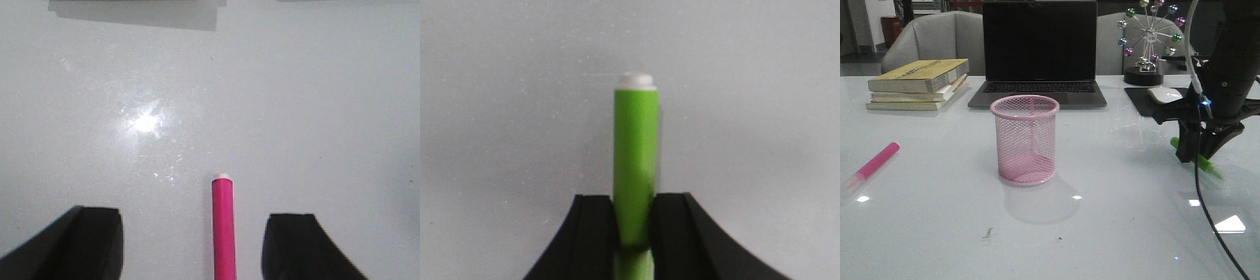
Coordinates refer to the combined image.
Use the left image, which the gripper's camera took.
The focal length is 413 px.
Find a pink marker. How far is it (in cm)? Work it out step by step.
Location: (224, 247)
Endpoints: (213, 268), (235, 267)
Apparent size = √((235 - 213)² + (268 - 267)²) = 22 px
Real size ≈ 1.5 cm
Distance from the camera = focal length × real size / apparent size = 413 × 1.5 / 22 = 28.2 cm
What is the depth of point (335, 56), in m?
0.373
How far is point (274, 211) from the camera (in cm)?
31.3
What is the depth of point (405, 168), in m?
0.328
